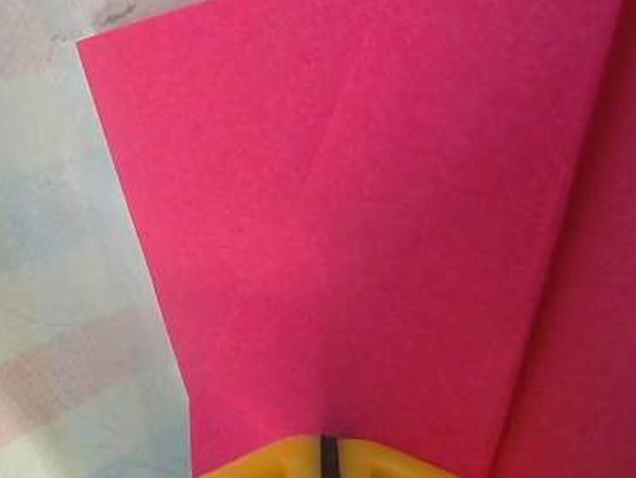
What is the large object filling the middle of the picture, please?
It appears to be folded pink paper.
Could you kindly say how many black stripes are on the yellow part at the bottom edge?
There is one black stripe.
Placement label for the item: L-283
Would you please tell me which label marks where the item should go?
The item should go at the place labelled L-283.
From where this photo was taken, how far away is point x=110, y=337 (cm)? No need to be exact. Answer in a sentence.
Point x=110, y=337 sits about 14 cm away.
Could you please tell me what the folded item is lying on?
It is lying on a pale surface with a faint checked pattern.
